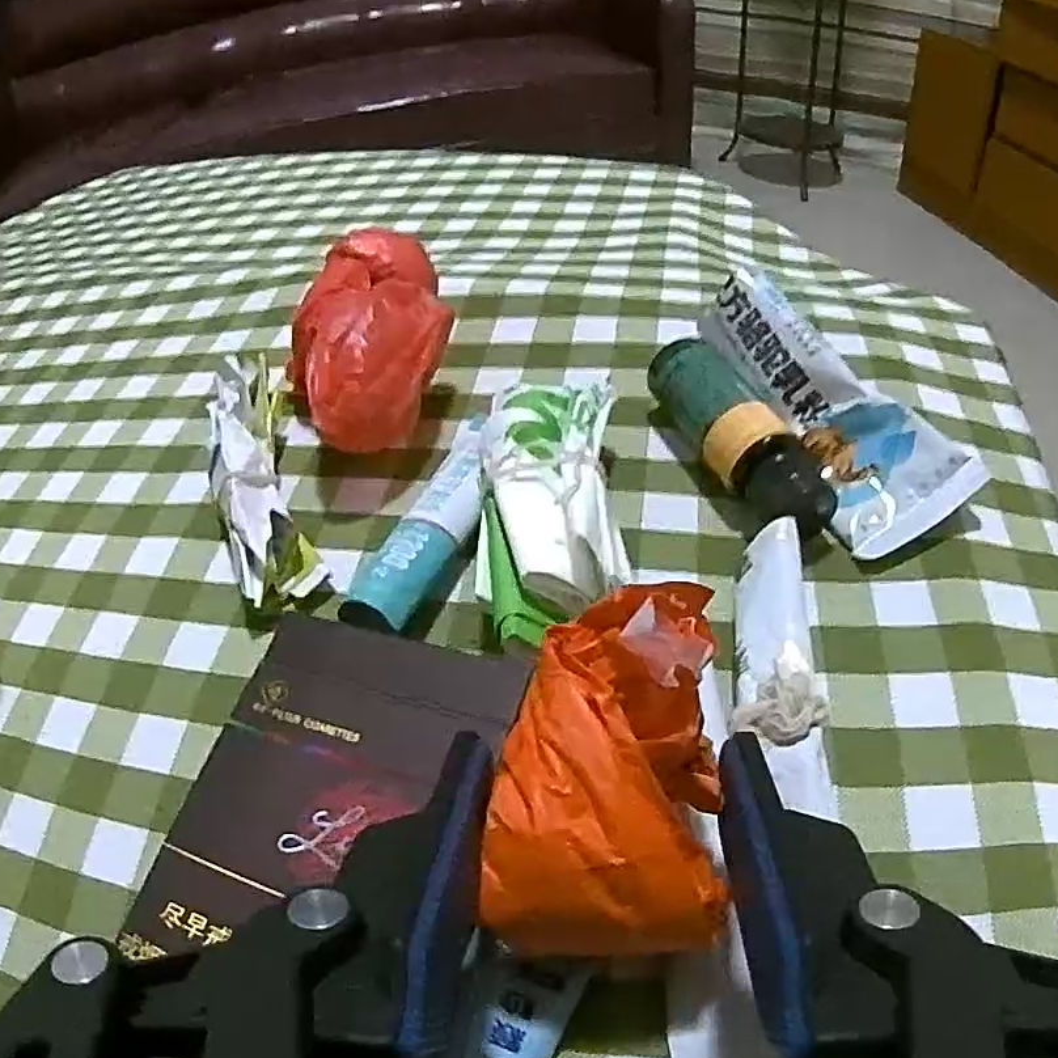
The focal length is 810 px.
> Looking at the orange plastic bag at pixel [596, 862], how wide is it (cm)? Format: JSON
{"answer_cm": 3}
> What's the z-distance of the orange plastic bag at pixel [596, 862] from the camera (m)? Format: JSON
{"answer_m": 0.10}
